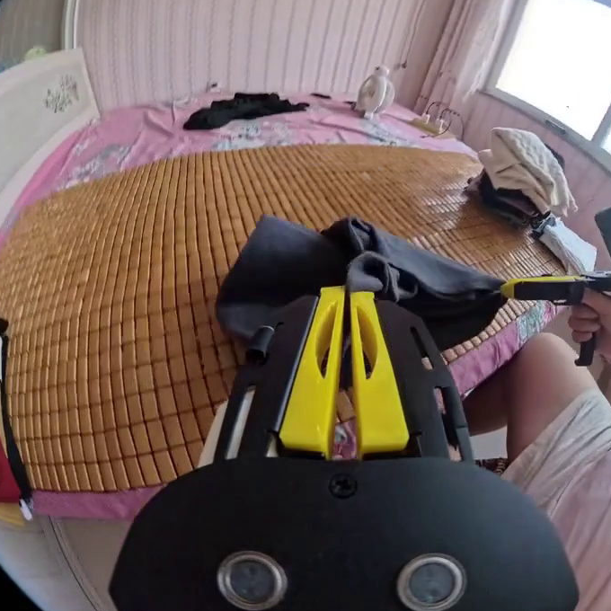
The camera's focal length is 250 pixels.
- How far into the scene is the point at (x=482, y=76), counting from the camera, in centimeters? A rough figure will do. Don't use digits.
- one hundred thirty-seven centimetres
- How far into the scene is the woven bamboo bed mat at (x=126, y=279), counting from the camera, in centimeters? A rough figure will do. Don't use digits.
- forty-eight centimetres
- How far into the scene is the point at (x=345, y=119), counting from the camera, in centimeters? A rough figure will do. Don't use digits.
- one hundred twenty-five centimetres
